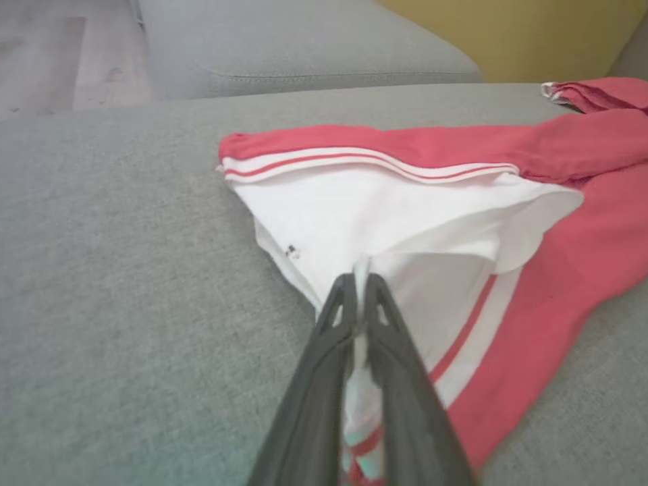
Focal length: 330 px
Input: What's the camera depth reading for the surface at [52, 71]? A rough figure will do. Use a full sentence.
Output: The camera sees the surface at [52, 71] at a depth of 121 centimeters.
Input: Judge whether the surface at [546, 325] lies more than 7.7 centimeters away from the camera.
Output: yep
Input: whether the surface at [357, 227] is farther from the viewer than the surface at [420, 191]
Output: nope
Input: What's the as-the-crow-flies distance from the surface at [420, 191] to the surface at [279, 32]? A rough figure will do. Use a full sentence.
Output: The segment joining the surface at [420, 191] and the surface at [279, 32] has a length of 48 centimeters.
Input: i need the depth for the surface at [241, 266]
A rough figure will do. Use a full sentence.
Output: The surface at [241, 266] sits 15 centimeters from the camera.
